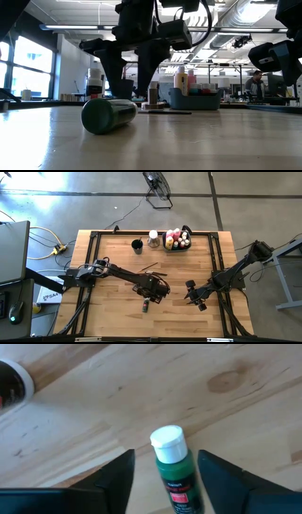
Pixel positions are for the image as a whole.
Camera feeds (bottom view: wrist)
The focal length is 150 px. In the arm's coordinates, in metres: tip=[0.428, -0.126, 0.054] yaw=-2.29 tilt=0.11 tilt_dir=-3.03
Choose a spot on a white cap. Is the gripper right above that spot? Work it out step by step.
White cap: pixel (168, 442)
Spot straight below the gripper: (163, 448)
Offset right in the image: about 0.005 m
Offset up in the image: about 0.005 m
Image right, in the arm's axes = (cos(yaw), sin(yaw)) = (cos(-2.29), sin(-2.29)) = (-0.659, -0.752)
Image up, in the arm's axes = (-sin(yaw), cos(yaw)) = (0.752, -0.659)
Move = offset right * image right + offset up * image up = 0.005 * (-0.659, -0.752) + 0.005 * (0.752, -0.659) = (0.000, -0.007) m
New position = tip + move = (0.428, -0.126) + (0.000, -0.007) = (0.428, -0.133) m
Length of the move = sqrt(0.000^2 + (-0.007)^2) = 0.007 m
Lined up (within 0.02 m)? 0.007 < 0.02, so yes
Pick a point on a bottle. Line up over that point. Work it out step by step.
Bottle: pixel (177, 478)
Spot straight below the gripper: (163, 448)
Offset right in the image: about 0.012 m
Offset up in the image: about -0.027 m
Image right, in the arm's axes = (cos(yaw), sin(yaw)) = (cos(-2.29), sin(-2.29)) = (-0.659, -0.752)
Image up, in the arm's axes = (-sin(yaw), cos(yaw)) = (0.752, -0.659)
Move = offset right * image right + offset up * image up = 0.012 * (-0.659, -0.752) + (-0.027) * (0.752, -0.659) = (-0.028, 0.009) m
New position = tip + move = (0.428, -0.126) + (-0.028, 0.009) = (0.400, -0.117) m
Length of the move = sqrt((-0.028)^2 + 0.009^2) = 0.029 m
Lined up to begin with (within 0.02 m)? 0.029 >= 0.02, so no
